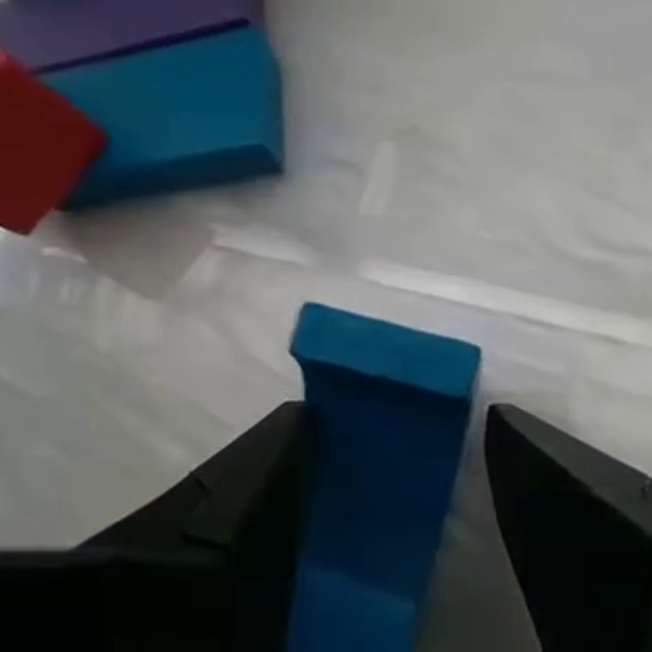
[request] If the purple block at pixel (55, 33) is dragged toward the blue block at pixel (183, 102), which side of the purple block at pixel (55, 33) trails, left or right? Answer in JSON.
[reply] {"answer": "left"}
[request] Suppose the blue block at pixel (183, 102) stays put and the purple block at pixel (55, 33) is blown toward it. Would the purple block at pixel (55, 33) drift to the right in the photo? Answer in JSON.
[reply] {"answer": "yes"}
